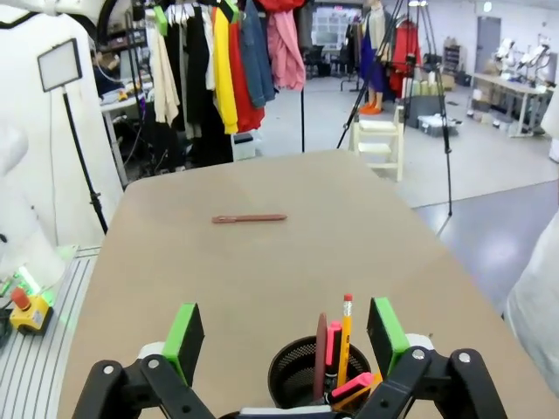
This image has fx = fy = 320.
larger camera distance the yellow-orange pencil located at [347, 336] or the spot at pixel [217, 205]: The spot at pixel [217, 205].
depth to the darker reddish stick located at [320, 345]: 0.251 m.
Euclidean distance the darker reddish stick located at [320, 345] to the yellow-orange pencil located at [347, 336]: 0.024 m.
farther-by the spot at pixel [140, 223] vs the spot at pixel [232, 372]: 0.275 m.
